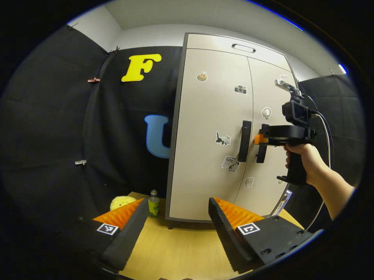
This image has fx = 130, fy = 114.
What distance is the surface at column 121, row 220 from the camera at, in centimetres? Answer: 7.8 centimetres.
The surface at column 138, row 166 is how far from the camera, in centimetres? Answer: 82.6 centimetres.
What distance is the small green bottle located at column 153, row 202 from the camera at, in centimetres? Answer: 57.5 centimetres.
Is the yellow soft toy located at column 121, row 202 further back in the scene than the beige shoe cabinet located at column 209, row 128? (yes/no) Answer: Yes.
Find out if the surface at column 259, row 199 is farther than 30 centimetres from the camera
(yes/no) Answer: Yes.
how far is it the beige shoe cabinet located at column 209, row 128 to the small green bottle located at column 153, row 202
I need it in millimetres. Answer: 518 millimetres.
